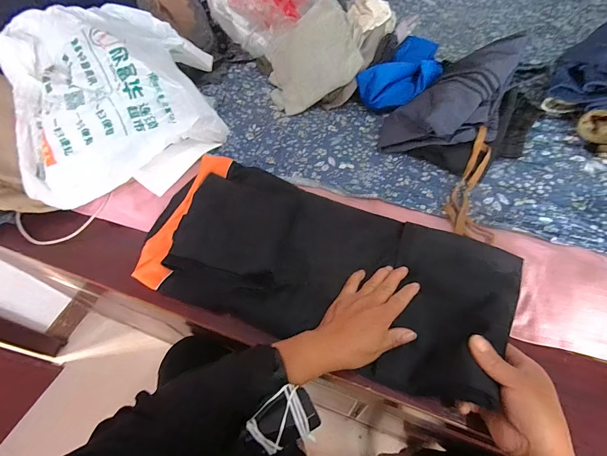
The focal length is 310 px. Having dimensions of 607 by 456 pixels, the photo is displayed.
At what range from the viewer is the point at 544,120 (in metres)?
0.594

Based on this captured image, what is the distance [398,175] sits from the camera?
53.0cm

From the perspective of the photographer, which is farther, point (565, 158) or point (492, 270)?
point (565, 158)

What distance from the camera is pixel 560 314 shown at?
0.369 meters

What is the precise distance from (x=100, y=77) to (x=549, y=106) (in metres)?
0.816

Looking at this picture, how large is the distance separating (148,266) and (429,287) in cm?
39.8

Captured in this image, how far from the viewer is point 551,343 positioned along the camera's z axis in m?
0.364

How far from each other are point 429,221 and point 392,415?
28.56 inches

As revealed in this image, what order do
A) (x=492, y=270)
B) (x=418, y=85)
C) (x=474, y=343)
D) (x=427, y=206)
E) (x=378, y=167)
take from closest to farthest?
(x=474, y=343) → (x=492, y=270) → (x=427, y=206) → (x=378, y=167) → (x=418, y=85)

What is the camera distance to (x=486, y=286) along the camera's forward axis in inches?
14.78

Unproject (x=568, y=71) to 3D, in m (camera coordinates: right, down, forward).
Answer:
(0.481, -0.283, 0.560)

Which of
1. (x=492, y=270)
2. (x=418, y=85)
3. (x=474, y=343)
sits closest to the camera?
(x=474, y=343)

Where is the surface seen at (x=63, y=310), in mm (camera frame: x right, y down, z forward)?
(-854, 292, 1096)

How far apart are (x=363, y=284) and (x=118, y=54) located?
51.9cm

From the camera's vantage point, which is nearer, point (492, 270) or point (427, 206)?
point (492, 270)

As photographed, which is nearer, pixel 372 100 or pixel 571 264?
pixel 571 264

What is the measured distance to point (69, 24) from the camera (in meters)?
0.529

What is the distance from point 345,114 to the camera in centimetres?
64.8

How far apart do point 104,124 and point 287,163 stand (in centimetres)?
30.0

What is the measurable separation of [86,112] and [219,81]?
1.104ft

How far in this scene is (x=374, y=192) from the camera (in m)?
0.505

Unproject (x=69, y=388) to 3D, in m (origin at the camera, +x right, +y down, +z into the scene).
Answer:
(-0.817, 0.558, 1.075)

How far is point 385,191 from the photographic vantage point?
50.5cm
